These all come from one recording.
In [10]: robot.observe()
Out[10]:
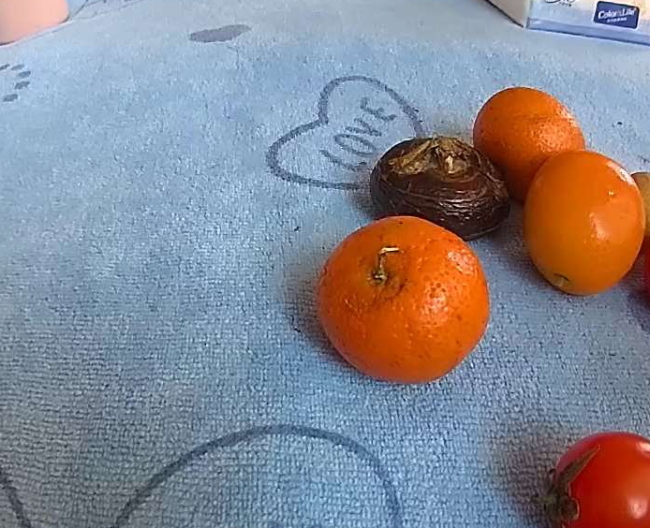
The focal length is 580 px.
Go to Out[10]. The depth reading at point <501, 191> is 16.5cm.
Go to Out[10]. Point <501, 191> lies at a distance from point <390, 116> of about 7.4cm.
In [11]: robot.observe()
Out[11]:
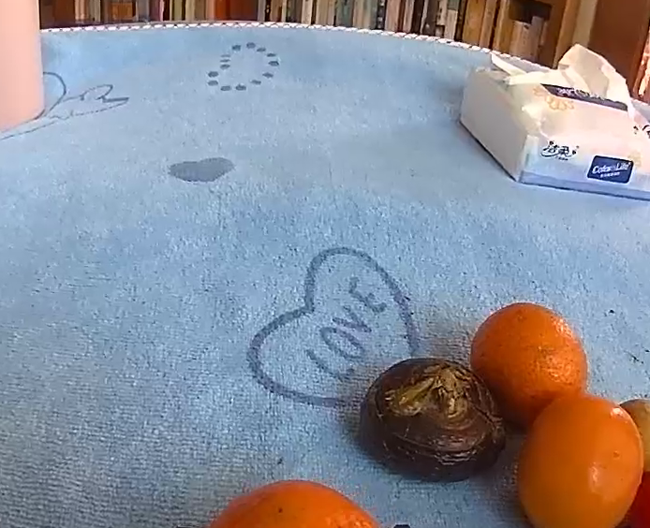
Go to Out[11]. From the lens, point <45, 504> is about 12.6cm away.
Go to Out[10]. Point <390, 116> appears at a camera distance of 22.5cm.
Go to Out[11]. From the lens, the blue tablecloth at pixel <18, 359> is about 16.5cm away.
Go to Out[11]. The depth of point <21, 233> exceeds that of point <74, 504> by 9.1cm.
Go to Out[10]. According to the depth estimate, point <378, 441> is 12.0cm from the camera.
